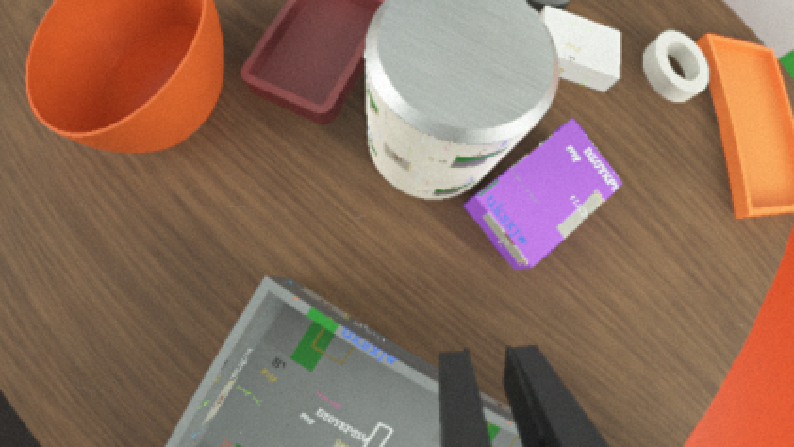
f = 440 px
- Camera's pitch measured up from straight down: 8 degrees
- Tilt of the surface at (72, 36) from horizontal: 82 degrees
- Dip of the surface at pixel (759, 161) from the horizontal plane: 0 degrees
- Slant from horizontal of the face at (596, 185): 0 degrees
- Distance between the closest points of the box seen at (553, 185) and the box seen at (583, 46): 42 mm
